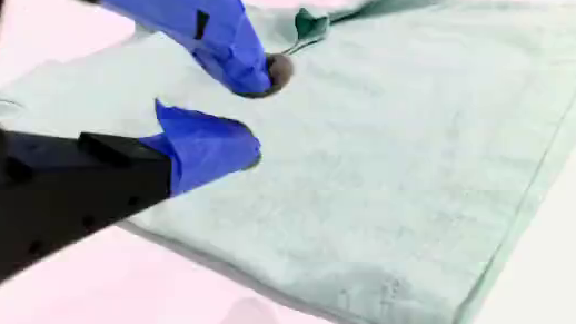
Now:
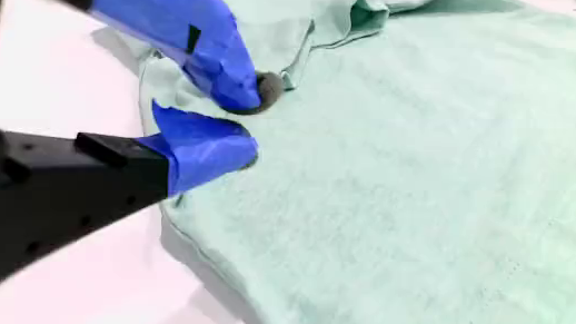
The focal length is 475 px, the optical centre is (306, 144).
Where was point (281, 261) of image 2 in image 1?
[268, 224]
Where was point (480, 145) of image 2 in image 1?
[426, 109]
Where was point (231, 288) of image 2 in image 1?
[227, 254]
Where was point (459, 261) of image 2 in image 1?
[421, 197]
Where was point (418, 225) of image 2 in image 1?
[382, 177]
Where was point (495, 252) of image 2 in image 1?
[450, 185]
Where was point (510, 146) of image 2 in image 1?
[451, 106]
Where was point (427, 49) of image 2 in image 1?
[368, 45]
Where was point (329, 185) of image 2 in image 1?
[300, 161]
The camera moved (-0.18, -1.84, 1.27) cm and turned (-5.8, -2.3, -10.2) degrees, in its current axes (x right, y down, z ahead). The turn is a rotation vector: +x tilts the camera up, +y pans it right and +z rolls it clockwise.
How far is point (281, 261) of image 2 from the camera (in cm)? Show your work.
In image 1: (268, 224)
Lens distortion: too large to triangulate
Depth ≈ 9.6 cm
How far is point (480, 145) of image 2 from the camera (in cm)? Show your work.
In image 1: (426, 109)
Lens distortion: small
With the camera's turn undone = (426, 109) rotated by (5.8, 2.3, 10.2) degrees = (457, 84)
Shift in y = 84 - 145 = -61 px
Pixels from centre = 84 - 144 = -60 px
Depth = (focal length * move down - pixels from centre * move ahead) / shift = (475 * (-1.84) - (-60) * 1.27) / (-61) = (-874 - (-76.2)) / (-61) = -797.8 / (-61) = 13.1 cm
